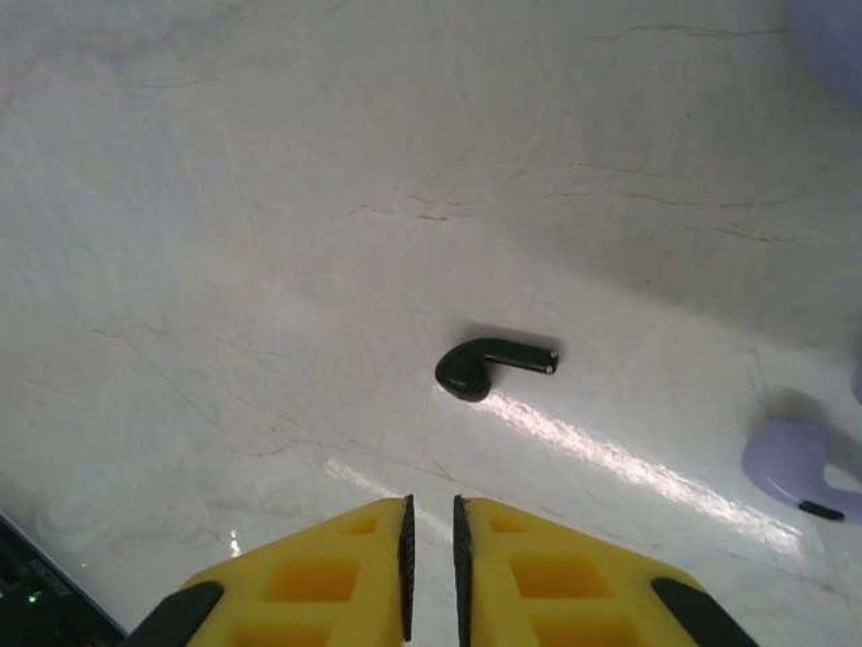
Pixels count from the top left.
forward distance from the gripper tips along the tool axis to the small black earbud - 5.2 cm
